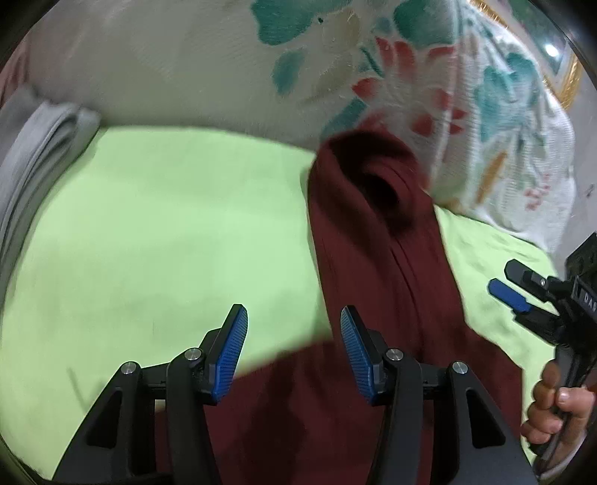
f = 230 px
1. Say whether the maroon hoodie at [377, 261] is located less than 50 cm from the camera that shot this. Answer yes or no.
Yes
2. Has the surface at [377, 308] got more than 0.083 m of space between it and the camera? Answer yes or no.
Yes
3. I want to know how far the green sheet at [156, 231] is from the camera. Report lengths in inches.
7.3 in
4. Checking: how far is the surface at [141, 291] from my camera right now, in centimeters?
16.1 cm
